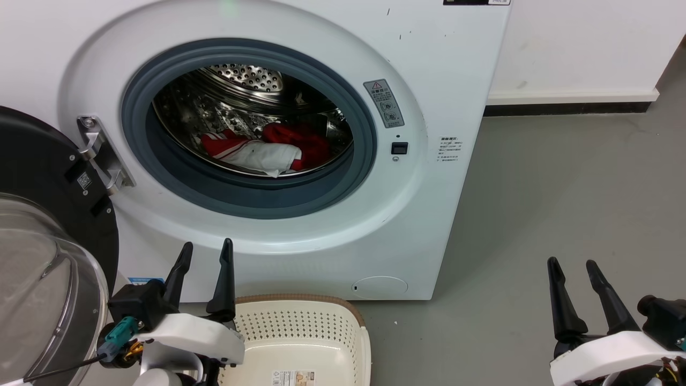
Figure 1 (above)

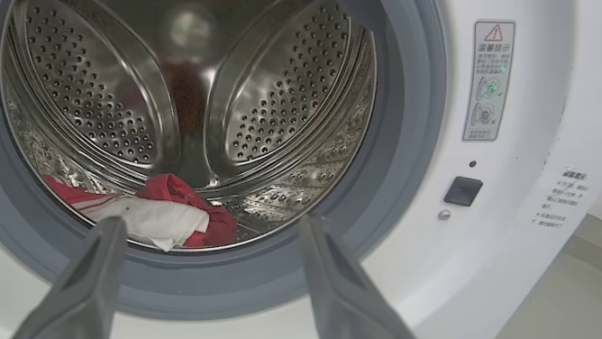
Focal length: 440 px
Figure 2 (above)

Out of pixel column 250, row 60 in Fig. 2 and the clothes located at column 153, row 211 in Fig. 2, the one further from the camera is pixel column 250, row 60 in Fig. 2.
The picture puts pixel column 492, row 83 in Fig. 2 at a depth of 0.323 meters.
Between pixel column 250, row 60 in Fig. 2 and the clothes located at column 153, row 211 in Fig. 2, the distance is 0.320 meters.
